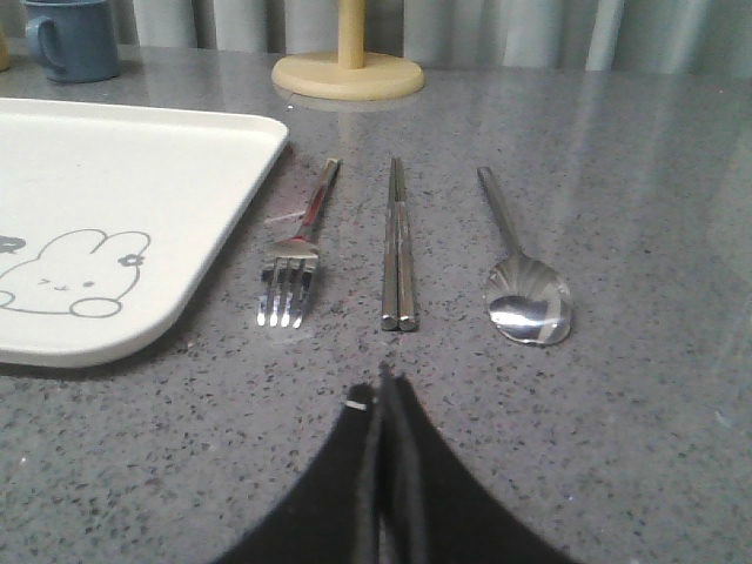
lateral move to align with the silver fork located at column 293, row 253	40 mm left
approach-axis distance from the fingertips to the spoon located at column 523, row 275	148 mm
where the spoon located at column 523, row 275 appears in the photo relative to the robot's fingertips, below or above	above
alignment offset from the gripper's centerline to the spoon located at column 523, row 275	65 mm right, 25 mm down
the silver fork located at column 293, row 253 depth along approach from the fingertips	148 mm
